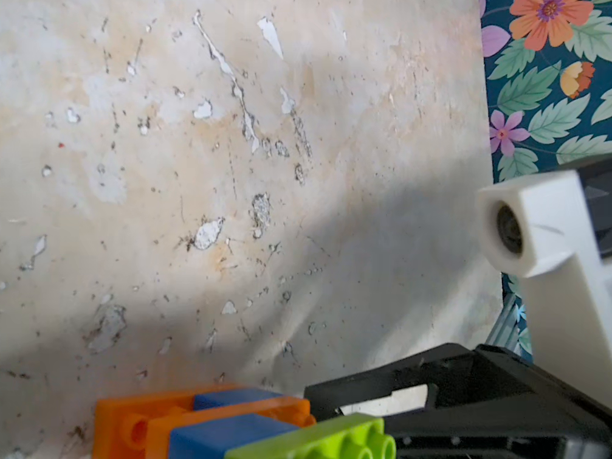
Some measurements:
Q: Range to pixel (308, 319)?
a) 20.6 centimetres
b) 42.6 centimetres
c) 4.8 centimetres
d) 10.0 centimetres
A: a) 20.6 centimetres
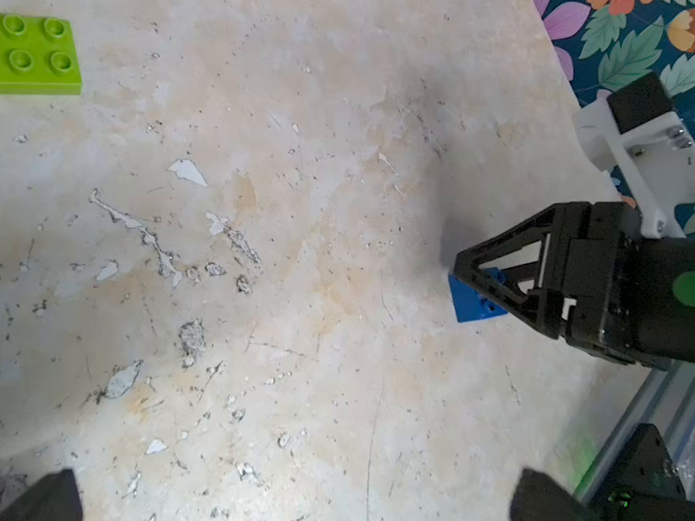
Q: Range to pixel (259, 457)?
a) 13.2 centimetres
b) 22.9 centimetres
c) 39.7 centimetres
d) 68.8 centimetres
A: b) 22.9 centimetres
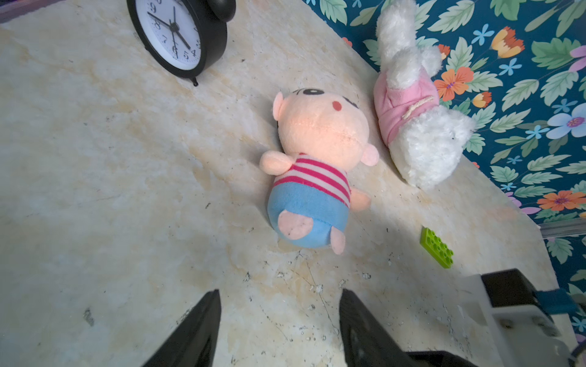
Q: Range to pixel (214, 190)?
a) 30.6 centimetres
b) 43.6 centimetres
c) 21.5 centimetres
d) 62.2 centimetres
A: c) 21.5 centimetres
